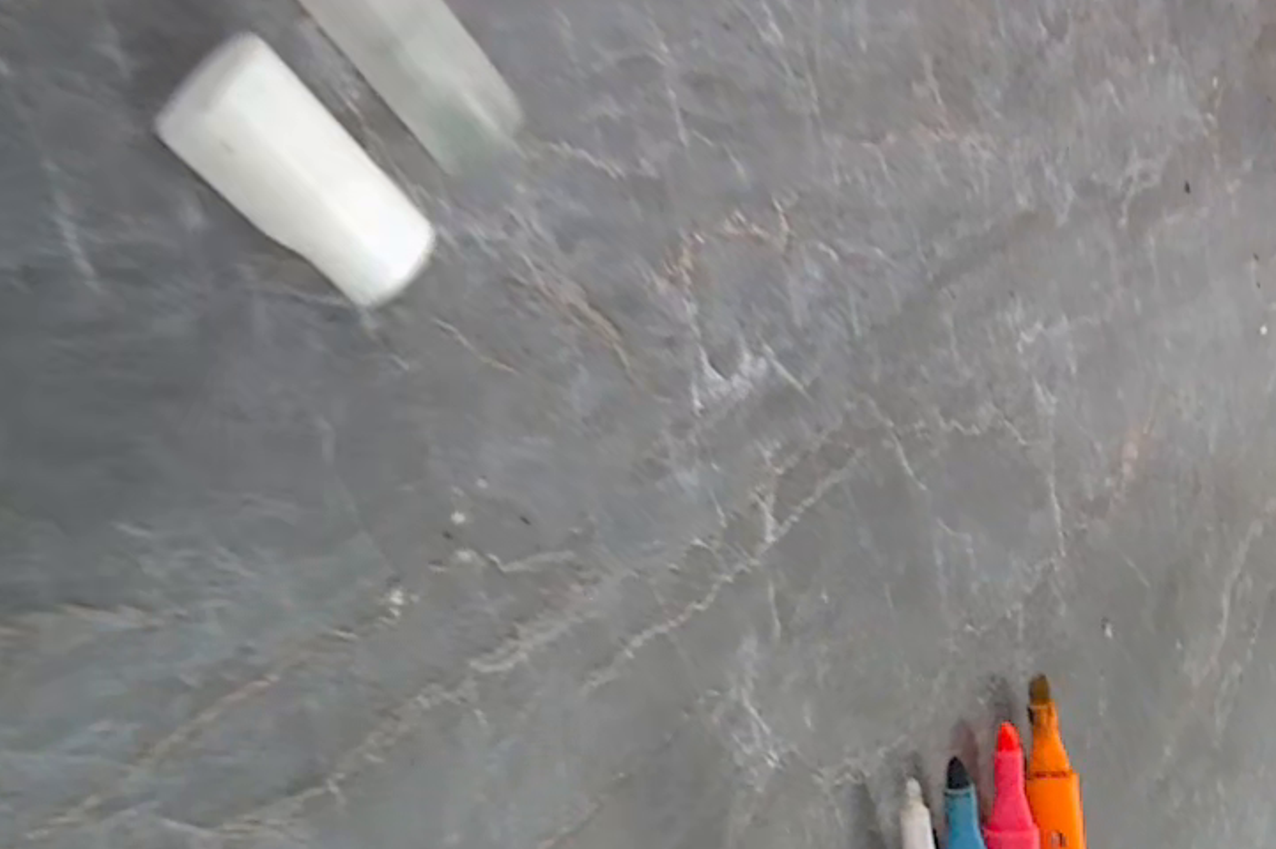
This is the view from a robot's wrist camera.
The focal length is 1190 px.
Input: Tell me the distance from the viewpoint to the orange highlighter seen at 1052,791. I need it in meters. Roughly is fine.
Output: I'd say 0.33 m.
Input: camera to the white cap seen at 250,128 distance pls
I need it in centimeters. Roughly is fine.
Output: Approximately 14 cm.
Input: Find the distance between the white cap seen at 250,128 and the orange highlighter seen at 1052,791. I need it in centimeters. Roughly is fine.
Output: I get 25 cm.
